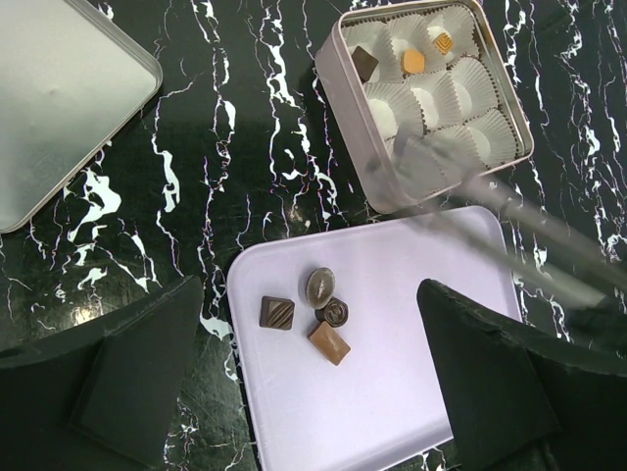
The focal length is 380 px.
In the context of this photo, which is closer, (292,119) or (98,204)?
(98,204)

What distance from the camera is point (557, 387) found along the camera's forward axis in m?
0.066

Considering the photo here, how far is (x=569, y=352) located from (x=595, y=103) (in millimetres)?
613

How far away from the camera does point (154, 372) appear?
0.105m

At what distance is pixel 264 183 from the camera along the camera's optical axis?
1.144 ft

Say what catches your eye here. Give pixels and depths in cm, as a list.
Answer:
- lavender tray (392, 392): 36.6 cm
- square tin (343, 108): 36.4 cm

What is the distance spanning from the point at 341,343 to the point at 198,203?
0.568ft

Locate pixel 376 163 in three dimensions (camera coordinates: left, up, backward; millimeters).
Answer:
(-56, 69, -349)

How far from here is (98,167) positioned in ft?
0.990

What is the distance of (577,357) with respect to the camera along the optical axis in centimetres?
7.4

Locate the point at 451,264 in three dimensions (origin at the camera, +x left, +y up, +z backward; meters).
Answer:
(-0.146, -0.027, -0.409)

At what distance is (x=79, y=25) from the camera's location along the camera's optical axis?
1.015 feet

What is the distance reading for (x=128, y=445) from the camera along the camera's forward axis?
9.2 centimetres

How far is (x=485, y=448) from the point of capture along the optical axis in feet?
0.306

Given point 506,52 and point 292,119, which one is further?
point 506,52

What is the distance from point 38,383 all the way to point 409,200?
31.1cm

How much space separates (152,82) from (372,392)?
340 mm
